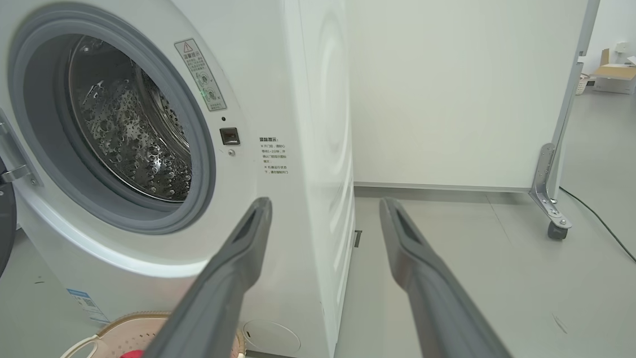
- camera-to-point column 11, row 98 distance (inches): 14.7
- point column 595, row 149 depth from viewpoint (inches): 50.1
- d(point column 402, row 17, point column 11, row 98) (inches): 33.3
- est. distance point column 595, row 149 to point column 84, row 146 (inches): 74.8
- camera range to point column 32, row 162 (inches): 16.9
- nearest to cam (point column 367, row 211|point column 605, row 105): point column 367, row 211
- point column 84, row 146 distance to camera (inches): 18.6
